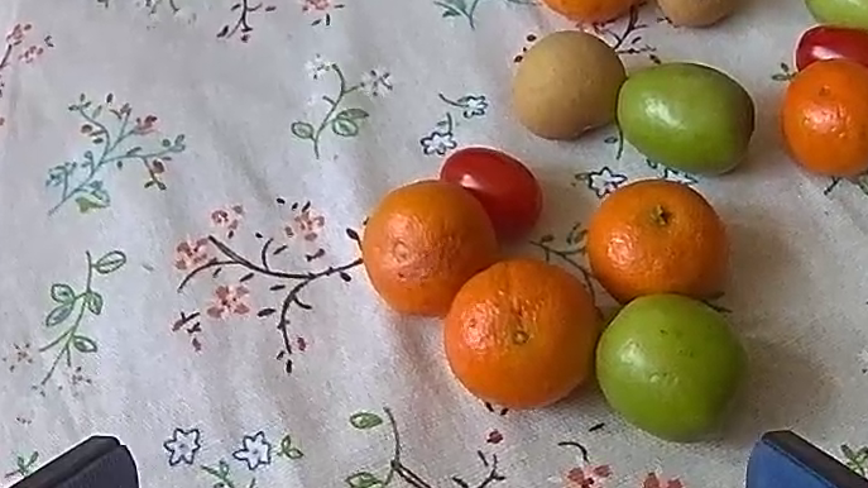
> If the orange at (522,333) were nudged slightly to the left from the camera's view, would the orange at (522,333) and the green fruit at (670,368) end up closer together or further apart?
further apart
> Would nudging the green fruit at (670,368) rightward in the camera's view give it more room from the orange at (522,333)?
yes
